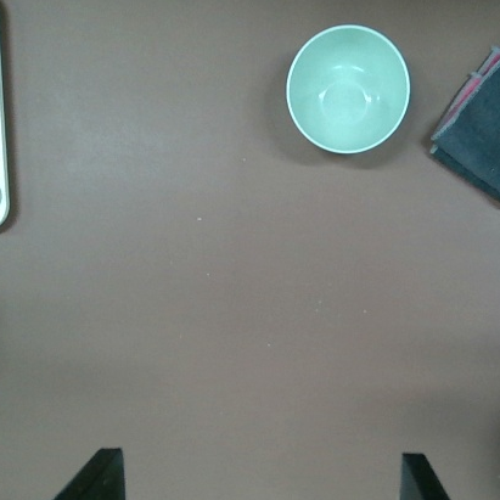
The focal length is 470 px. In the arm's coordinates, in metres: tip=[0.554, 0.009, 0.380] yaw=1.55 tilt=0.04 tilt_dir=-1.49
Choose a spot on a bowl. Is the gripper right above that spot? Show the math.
Bowl: at (347, 82)
Spot straight below the gripper: (298, 303)
Offset right in the picture ~ 0.054 m
Offset up in the picture ~ 0.237 m
Picture right, in the arm's axes = (cos(yaw), sin(yaw)) = (cos(1.55), sin(1.55)) = (0.021, 1.000)
Picture up, in the arm's axes = (-sin(yaw), cos(yaw)) = (-1.000, 0.021)
Move = offset right * picture right + offset up * picture up = 0.054 * (0.021, 1.000) + 0.237 * (-1.000, 0.021) = (-0.236, 0.059) m
New position = tip + move = (0.554, 0.009) + (-0.236, 0.059) = (0.318, 0.068) m
Length of the move = sqrt((-0.236)**2 + 0.059**2) = 0.243 m
Lined up (within 0.02 m)? 0.243 >= 0.02, so no
